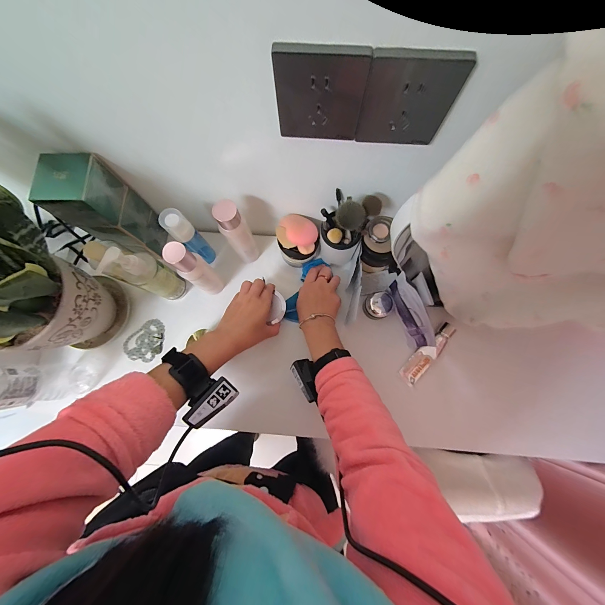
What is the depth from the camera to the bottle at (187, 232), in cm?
48.3
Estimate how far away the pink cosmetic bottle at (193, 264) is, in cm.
45.8
